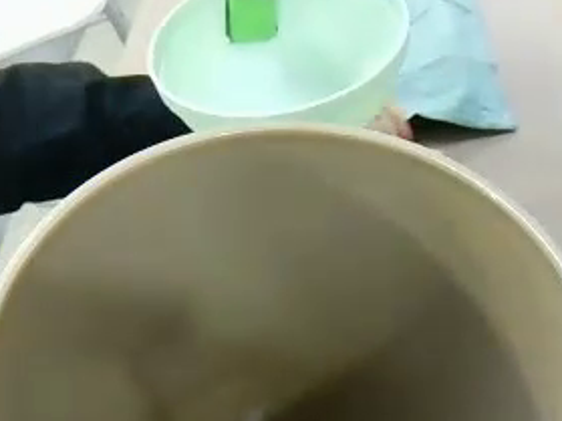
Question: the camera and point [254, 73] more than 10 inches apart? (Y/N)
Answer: Y.

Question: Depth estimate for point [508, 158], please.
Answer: About 25.3 inches.

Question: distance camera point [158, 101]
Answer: About 20.2 inches.

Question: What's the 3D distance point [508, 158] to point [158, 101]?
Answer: About 12.6 inches.

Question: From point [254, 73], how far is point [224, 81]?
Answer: About 0.6 inches.

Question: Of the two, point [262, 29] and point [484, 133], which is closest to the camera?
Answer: Point [262, 29].

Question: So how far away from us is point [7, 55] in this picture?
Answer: About 48.1 inches.

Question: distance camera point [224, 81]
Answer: About 14.2 inches.

